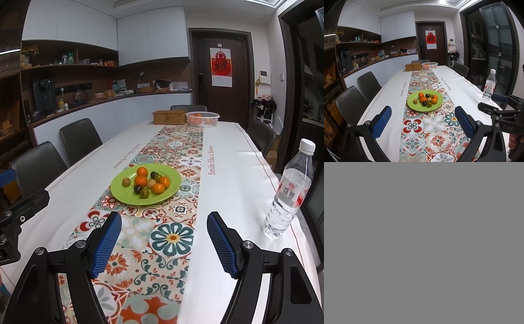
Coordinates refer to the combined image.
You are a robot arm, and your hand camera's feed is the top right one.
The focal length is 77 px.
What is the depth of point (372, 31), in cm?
122.7
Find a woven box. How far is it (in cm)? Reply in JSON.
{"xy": [413, 66], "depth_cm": 118.0}
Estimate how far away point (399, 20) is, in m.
1.508
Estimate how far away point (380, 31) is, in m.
1.556
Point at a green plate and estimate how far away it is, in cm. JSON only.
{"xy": [435, 106], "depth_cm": 40.5}
